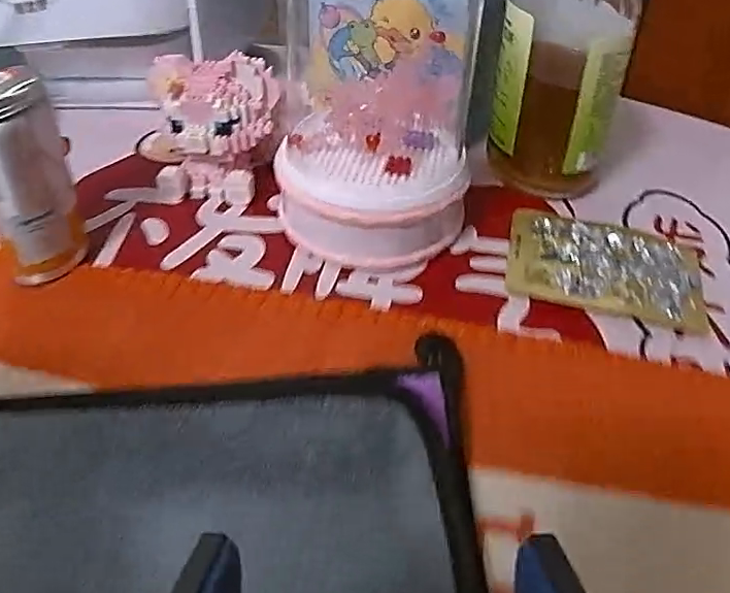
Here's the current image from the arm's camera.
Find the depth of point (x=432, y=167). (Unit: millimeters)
~322 mm

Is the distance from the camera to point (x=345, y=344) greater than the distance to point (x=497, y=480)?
yes

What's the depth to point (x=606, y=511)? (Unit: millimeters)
~238 mm

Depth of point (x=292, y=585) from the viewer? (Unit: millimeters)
~203 mm

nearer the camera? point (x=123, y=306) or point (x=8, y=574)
point (x=8, y=574)

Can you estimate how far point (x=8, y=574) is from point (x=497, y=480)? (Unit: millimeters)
~203 mm

